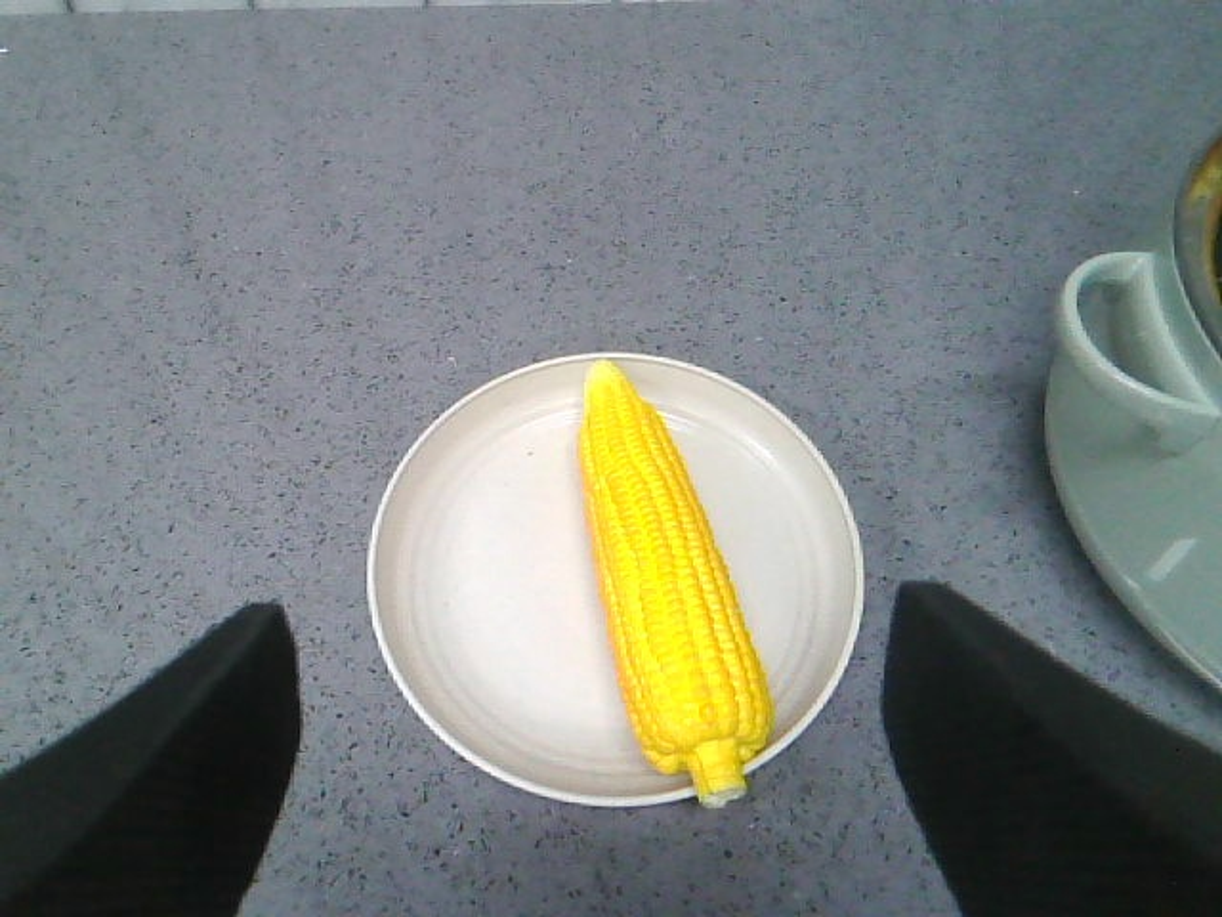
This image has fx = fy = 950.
1. Give me the depth of the plate. (in millimetres)
383 mm
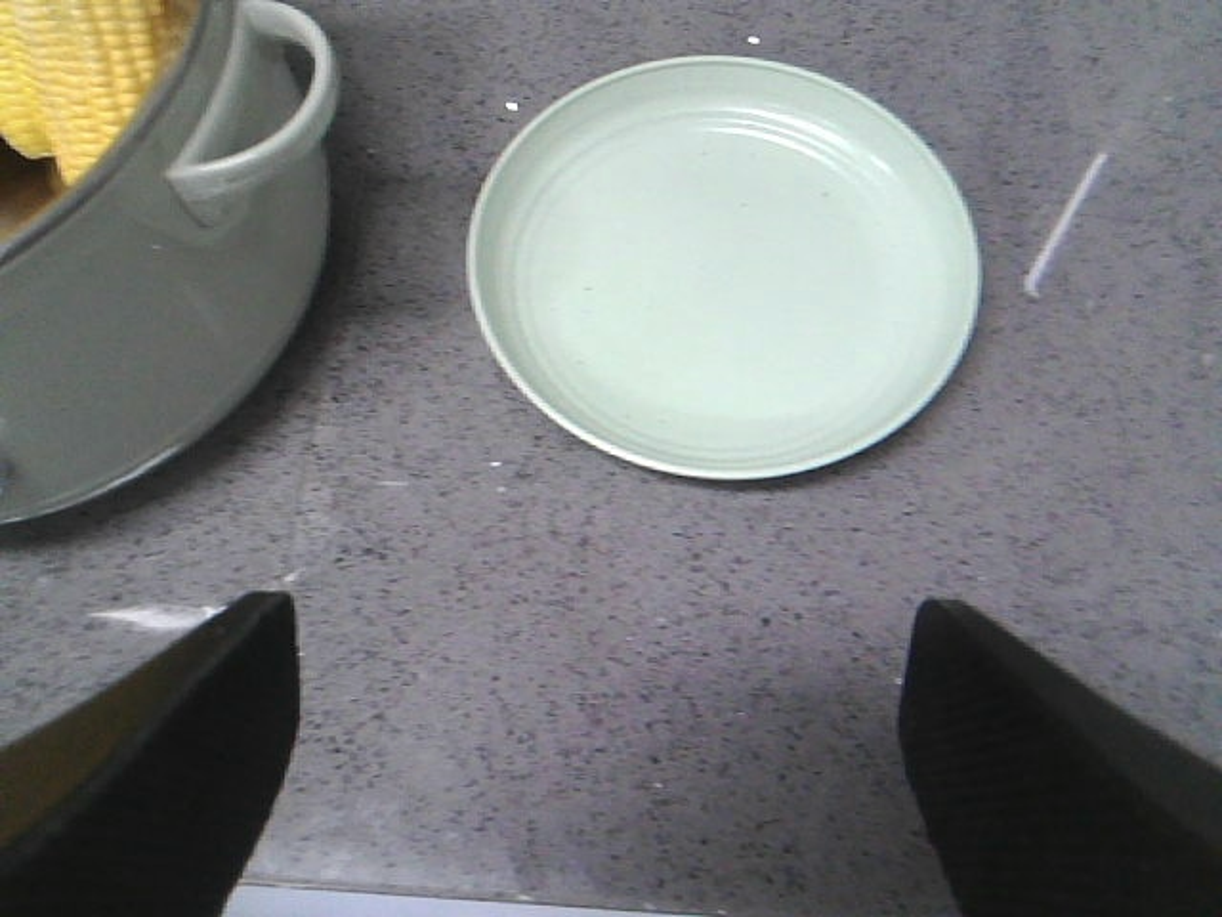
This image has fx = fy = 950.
2. Give me the depth of the corn at pixel [83, 62]. (in millimetres)
291 mm
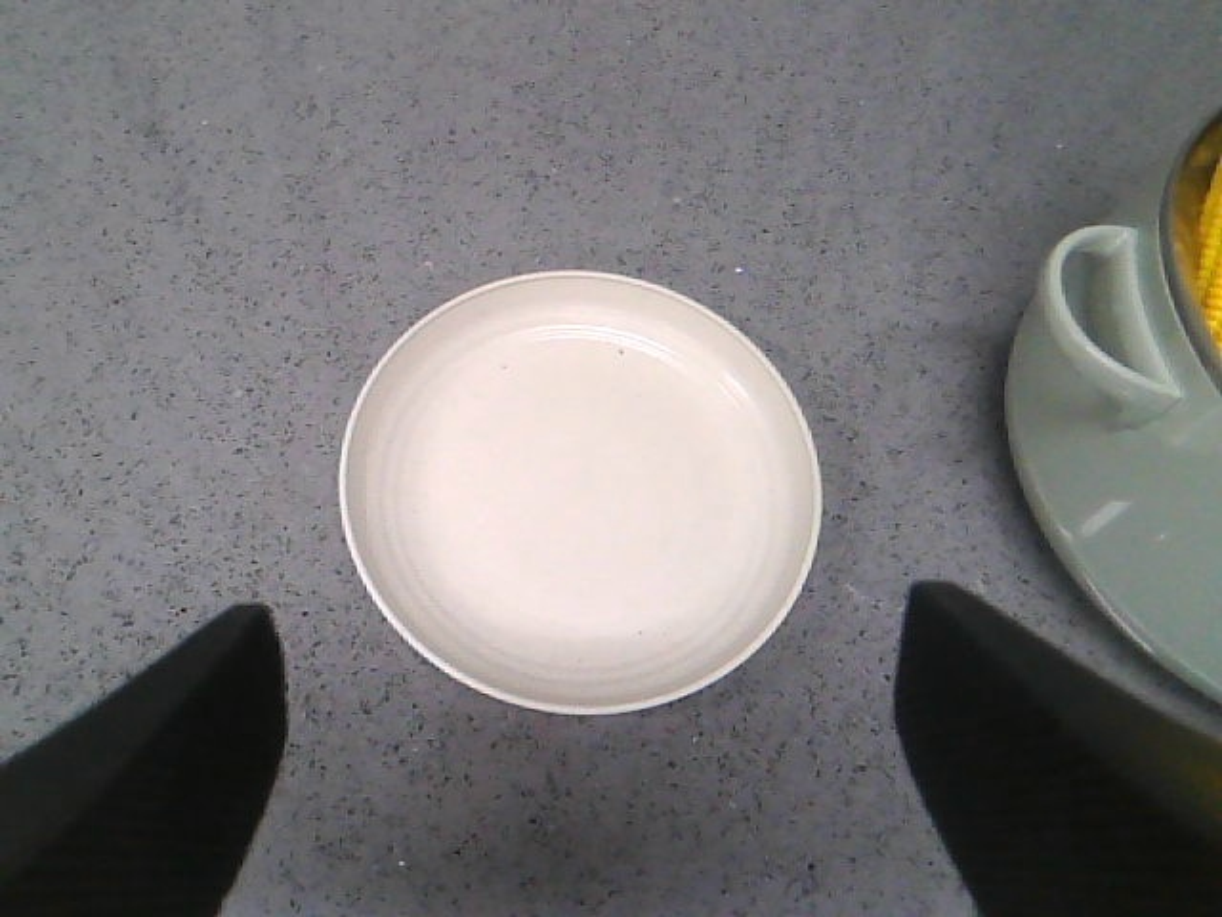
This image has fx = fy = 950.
3. Give me the depth of the white plate. (in millimetres)
406 mm
